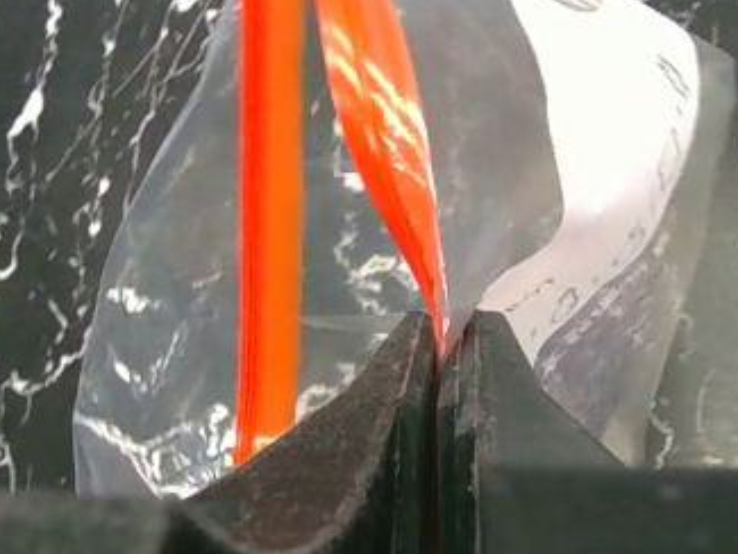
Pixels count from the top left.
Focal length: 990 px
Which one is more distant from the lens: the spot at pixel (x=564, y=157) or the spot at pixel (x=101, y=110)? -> the spot at pixel (x=101, y=110)
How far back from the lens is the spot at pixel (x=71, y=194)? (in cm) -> 51 centimetres
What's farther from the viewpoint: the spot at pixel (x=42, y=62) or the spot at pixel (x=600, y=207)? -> the spot at pixel (x=42, y=62)
